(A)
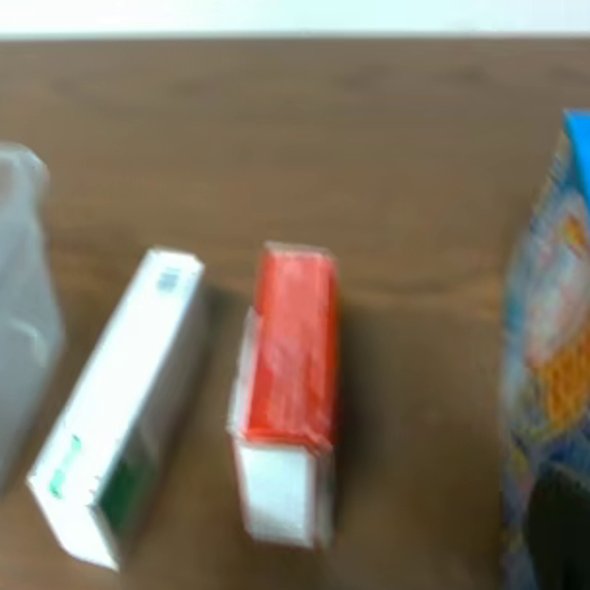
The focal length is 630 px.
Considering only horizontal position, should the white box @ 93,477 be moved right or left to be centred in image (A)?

right

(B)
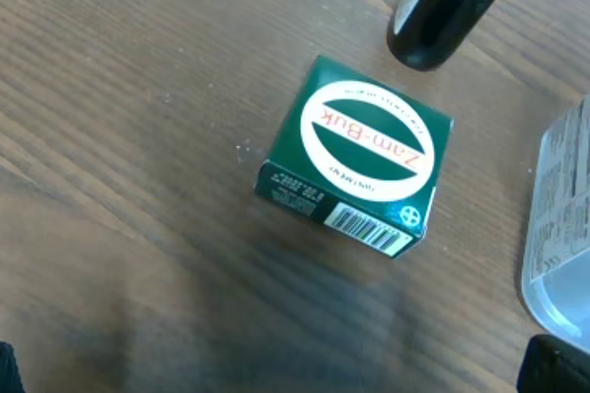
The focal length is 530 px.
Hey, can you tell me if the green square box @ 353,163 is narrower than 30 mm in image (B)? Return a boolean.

False

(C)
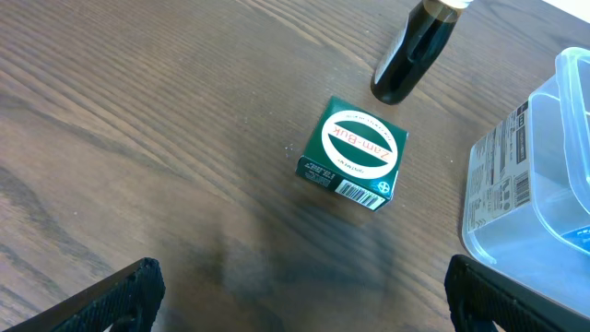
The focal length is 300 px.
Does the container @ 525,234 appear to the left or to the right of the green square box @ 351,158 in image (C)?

right

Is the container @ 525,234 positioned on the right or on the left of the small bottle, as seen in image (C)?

right

